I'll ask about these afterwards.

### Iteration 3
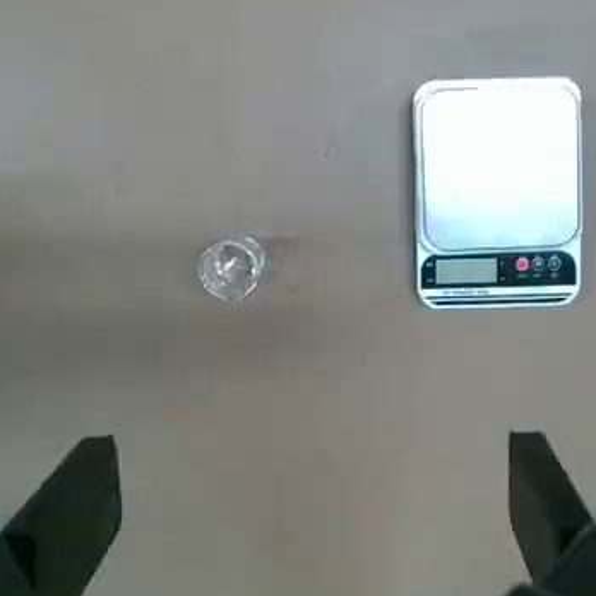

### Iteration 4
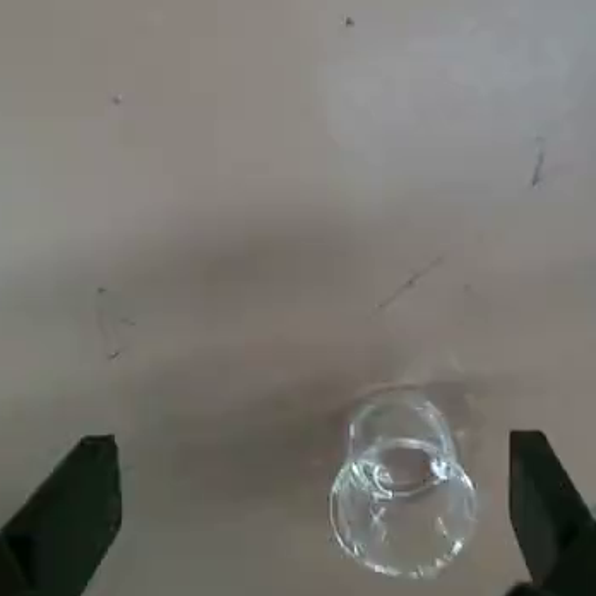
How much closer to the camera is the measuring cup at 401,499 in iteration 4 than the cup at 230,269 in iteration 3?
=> 33 cm
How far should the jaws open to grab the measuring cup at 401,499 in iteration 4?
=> 6 cm
